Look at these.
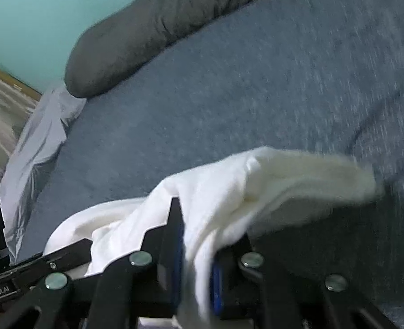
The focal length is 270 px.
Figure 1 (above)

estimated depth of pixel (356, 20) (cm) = 44.5
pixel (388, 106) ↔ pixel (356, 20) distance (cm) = 23.7
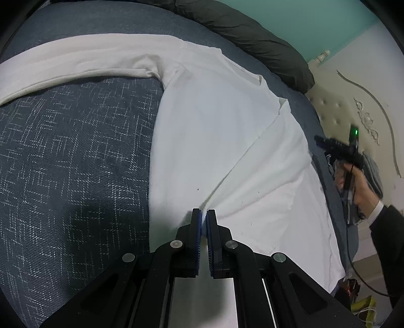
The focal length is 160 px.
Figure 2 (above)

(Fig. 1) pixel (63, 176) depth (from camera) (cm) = 112.1
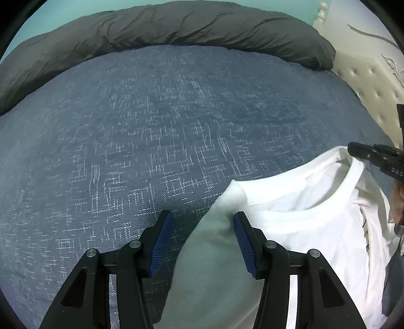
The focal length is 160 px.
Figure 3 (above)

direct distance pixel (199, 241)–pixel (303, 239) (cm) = 9.6
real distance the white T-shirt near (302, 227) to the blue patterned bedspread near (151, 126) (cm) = 19.0
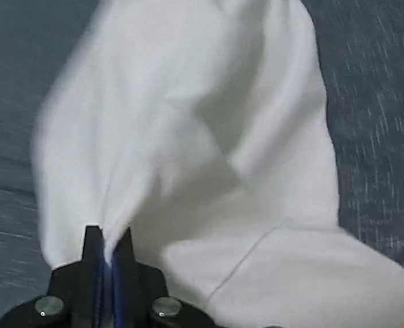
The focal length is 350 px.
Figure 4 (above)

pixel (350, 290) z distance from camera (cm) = 16.6
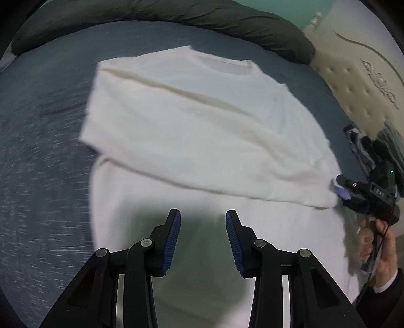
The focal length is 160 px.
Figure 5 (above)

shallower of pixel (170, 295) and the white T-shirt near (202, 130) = pixel (170, 295)
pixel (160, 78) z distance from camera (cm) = 20.2
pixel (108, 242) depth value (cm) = 10.2
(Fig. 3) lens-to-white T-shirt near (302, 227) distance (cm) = 11.6
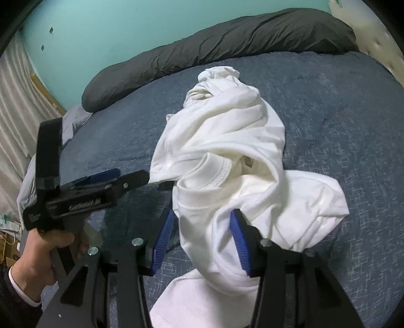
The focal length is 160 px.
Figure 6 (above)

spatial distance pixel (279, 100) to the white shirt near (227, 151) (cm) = 23.9
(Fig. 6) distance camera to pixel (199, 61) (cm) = 62.0
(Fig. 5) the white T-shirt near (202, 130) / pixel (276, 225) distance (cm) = 14.2
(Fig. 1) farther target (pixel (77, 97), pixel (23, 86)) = pixel (23, 86)
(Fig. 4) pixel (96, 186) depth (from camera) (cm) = 16.8
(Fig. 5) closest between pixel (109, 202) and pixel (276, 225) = pixel (109, 202)
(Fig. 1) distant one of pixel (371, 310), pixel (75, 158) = pixel (75, 158)
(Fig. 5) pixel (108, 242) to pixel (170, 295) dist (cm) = 6.8
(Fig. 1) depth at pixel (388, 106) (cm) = 33.5
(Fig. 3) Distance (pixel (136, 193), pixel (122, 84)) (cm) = 20.9
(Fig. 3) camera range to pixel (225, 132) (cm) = 17.2
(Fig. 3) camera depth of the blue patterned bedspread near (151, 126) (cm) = 16.4
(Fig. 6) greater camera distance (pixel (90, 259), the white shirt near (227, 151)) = white shirt near (227, 151)
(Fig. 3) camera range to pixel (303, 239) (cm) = 11.1
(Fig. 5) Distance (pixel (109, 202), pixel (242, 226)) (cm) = 10.9
